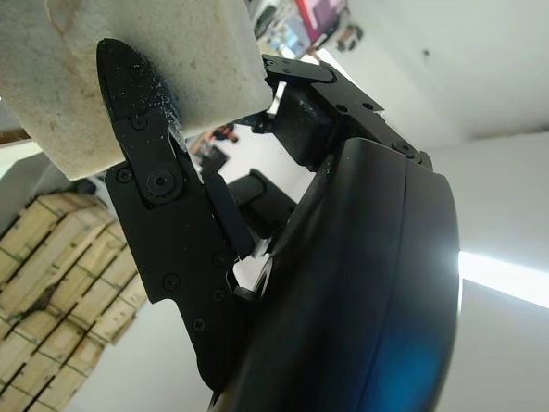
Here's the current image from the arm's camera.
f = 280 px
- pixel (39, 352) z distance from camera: 235 cm
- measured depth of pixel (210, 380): 7 cm
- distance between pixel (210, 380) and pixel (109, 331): 328 cm
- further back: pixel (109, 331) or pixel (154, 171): Pixel (109, 331)
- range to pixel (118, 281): 272 cm
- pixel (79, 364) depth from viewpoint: 242 cm
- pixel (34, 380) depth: 233 cm
